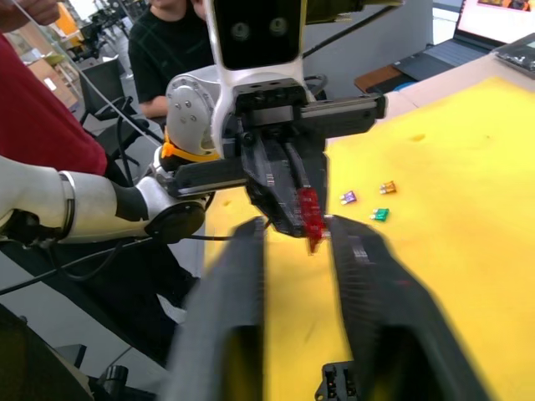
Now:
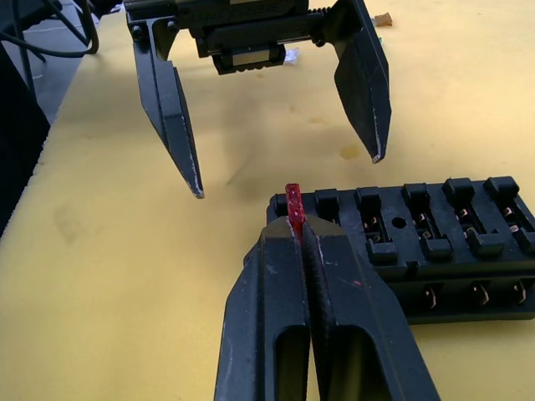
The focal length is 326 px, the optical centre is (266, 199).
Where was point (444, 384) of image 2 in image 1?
out of view
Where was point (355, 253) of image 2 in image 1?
on the gripper
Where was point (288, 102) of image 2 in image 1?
hidden
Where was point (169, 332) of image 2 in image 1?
out of view
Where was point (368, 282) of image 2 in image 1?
on the gripper
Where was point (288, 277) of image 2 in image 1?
on the gripper
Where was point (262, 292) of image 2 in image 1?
on the gripper
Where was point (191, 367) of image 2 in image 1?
out of view
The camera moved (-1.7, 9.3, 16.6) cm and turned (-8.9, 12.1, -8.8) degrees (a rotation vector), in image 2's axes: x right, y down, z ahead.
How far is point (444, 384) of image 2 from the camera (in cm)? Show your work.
In image 1: out of view, so can't triangulate
Depth by eye ≈ 10.1 cm
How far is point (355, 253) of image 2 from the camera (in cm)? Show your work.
In image 1: it moves with the camera, so can't triangulate
Depth by eye ≈ 7.3 cm
